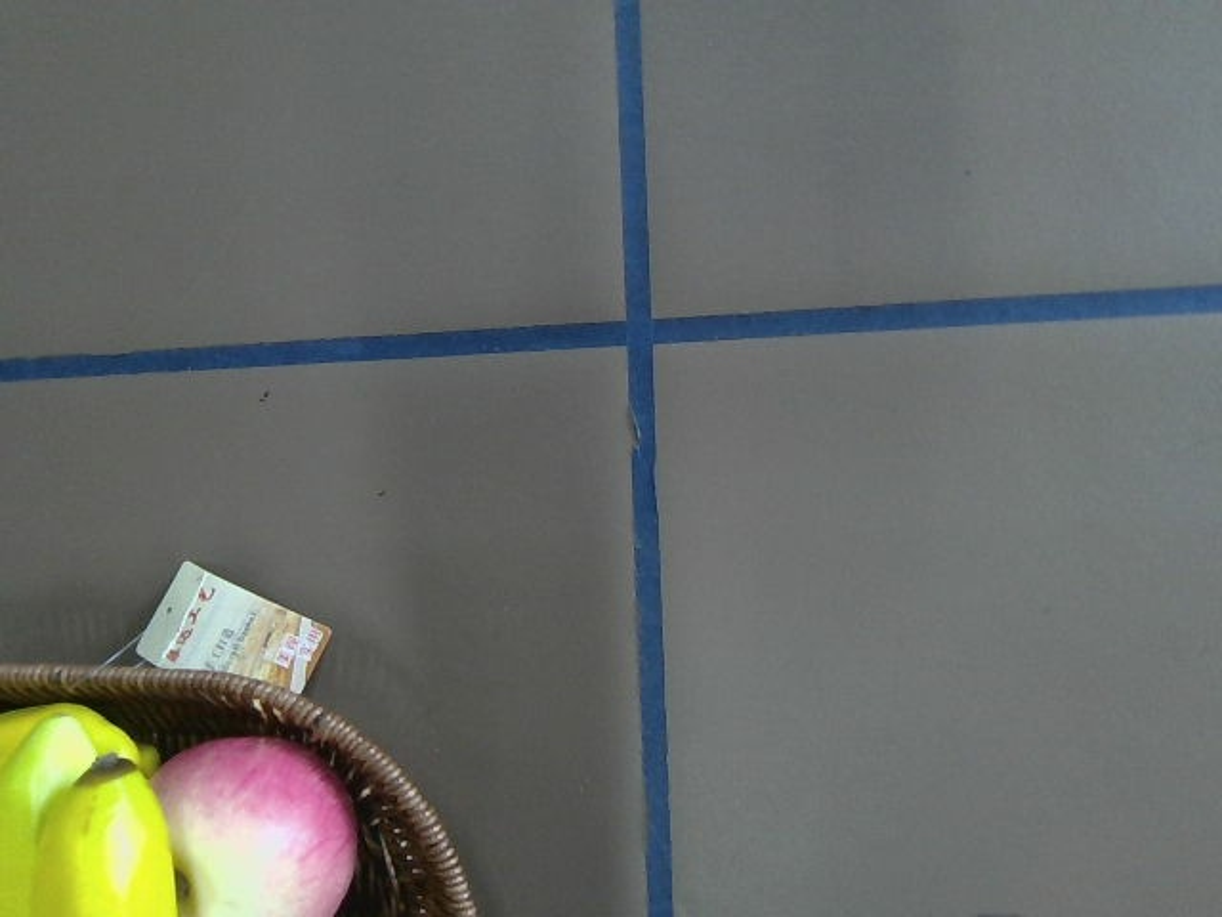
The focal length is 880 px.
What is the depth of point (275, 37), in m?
0.371
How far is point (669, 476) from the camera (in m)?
0.352
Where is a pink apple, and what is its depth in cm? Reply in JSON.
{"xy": [258, 831], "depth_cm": 29.9}
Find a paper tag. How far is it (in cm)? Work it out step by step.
Pixel: (235, 633)
Opposite edges: (157, 608), (311, 679)
Size in the image = √((311 − 157)² + (679 − 608)²) = 170 px
True size ≈ 7.3 cm
Depth = focal length × true size ÷ size in the image = 880 × 7.3 ÷ 170 = 37.8 cm
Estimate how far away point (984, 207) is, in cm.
33.4
